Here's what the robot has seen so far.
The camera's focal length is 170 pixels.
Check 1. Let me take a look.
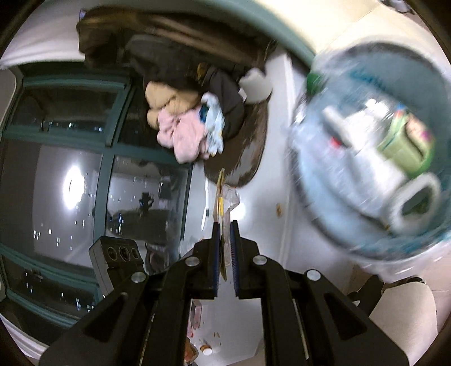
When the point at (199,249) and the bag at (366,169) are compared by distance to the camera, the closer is the point at (199,249).
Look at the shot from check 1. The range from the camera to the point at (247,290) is 0.066 m.
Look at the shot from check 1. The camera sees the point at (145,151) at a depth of 0.953 m.
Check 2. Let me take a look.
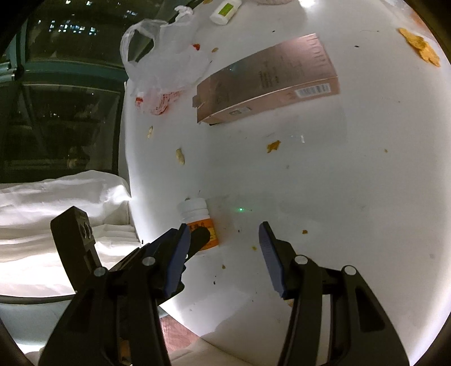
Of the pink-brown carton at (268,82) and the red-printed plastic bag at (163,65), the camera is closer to the pink-brown carton.
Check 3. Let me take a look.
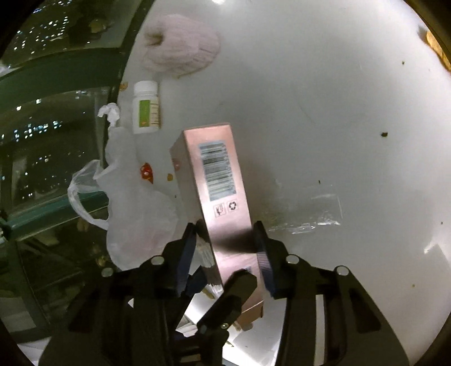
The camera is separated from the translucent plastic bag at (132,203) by 0.197 m.
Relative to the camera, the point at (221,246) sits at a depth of 0.099 m.
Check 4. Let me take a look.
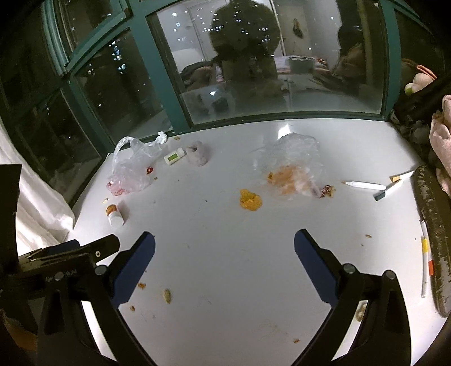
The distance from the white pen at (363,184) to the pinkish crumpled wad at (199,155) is 0.424 m.
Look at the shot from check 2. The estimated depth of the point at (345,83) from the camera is 0.109 m.
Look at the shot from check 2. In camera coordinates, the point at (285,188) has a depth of 0.161 m.
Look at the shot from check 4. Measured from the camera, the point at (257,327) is 0.198 m away.
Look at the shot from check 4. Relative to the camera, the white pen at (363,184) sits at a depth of 0.297 m.
